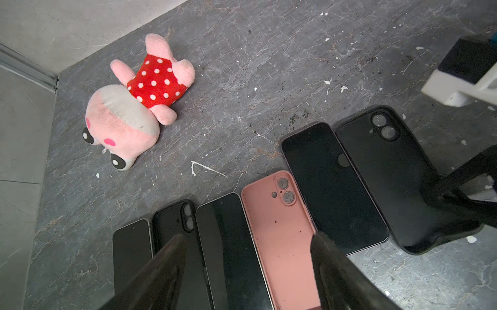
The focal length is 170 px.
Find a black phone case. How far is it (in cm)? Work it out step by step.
Pixel: (394, 167)
Edge pixels: (376, 202), (430, 161)
Size in pixels = √((430 − 376)² + (202 − 161)²) = 68 px
Physical size ≈ 7.6 cm
Depth = focal length × physical size / size in pixels = 170 × 7.6 / 68 = 19.0 cm
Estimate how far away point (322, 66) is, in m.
0.273
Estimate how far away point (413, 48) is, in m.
0.244
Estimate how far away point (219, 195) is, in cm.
25.8
